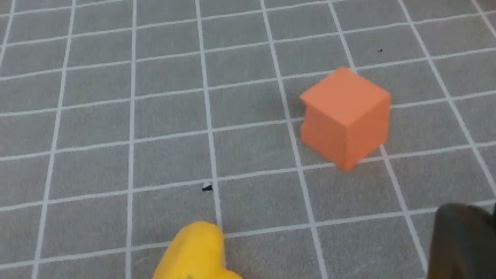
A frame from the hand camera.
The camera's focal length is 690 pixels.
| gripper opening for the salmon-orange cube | 2.3 in. |
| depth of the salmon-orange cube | 15.2 in. |
